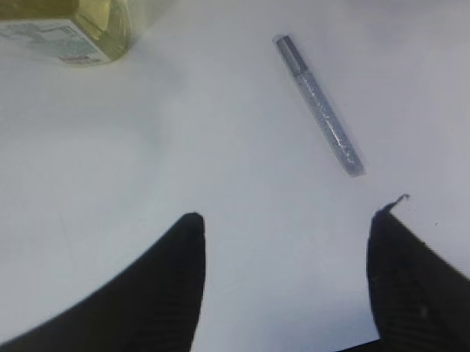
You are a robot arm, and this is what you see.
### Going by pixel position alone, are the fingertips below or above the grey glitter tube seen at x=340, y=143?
Below.

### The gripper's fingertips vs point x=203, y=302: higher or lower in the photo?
Higher.

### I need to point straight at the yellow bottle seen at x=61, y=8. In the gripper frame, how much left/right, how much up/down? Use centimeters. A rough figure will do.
11 centimeters to the left, 5 centimeters up.

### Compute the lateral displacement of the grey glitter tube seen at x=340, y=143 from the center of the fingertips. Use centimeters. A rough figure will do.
5 centimeters to the right.

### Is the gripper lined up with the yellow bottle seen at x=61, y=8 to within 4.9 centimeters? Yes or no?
No.

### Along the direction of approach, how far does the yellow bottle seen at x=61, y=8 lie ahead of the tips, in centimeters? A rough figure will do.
12 centimeters.

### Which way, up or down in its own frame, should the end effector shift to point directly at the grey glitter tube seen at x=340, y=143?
Down.

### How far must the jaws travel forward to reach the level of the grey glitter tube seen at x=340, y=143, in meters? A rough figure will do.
0.22 meters.

